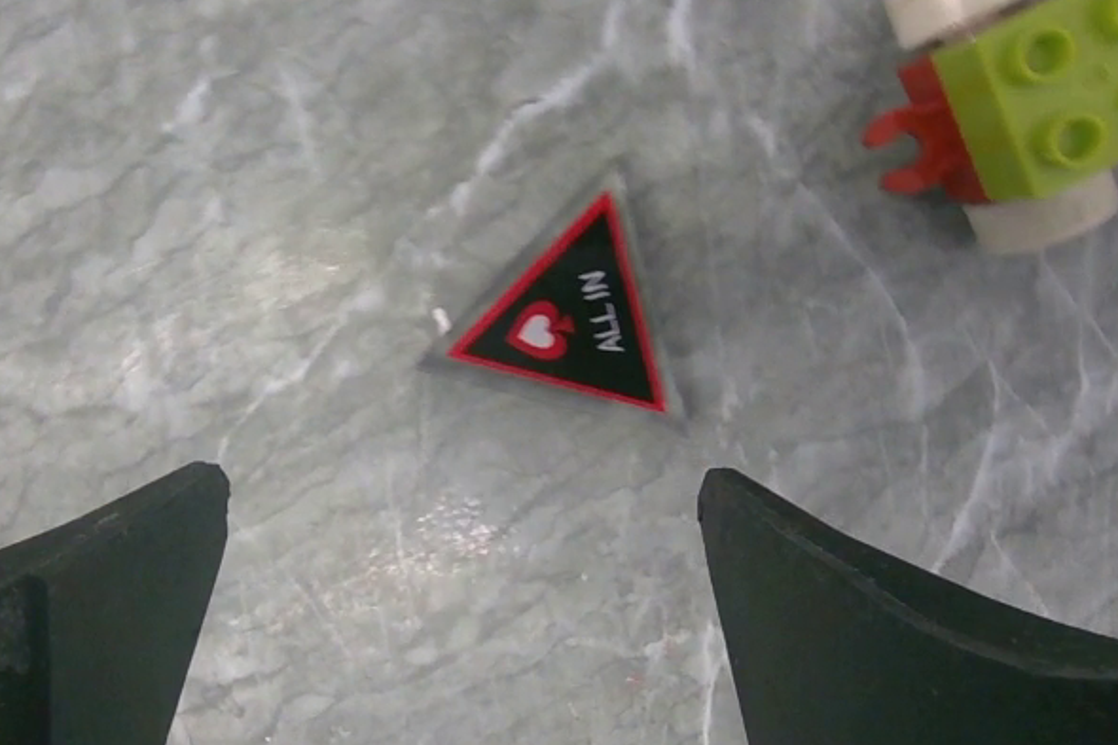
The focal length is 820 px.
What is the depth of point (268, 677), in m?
0.241
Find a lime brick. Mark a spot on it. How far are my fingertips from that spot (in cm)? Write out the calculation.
Where the fingertips would meet: pixel (458, 480), depth: about 14.9 cm
Lime brick: pixel (1075, 86), depth: about 14.4 cm
Ahead = object depth - fingertip depth = 14.4 - 14.9 = -0.5 cm
Right of the fingertips: about 10.9 cm
Down from the fingertips: about -7.0 cm
Straight-line distance = sqrt(ahead^2 + right^2 + down^2) = sqrt((-0.5)^2 + 10.9^2 + (-7.0)^2) = 13.0 cm
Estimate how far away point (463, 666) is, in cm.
23.3
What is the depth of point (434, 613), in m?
0.231
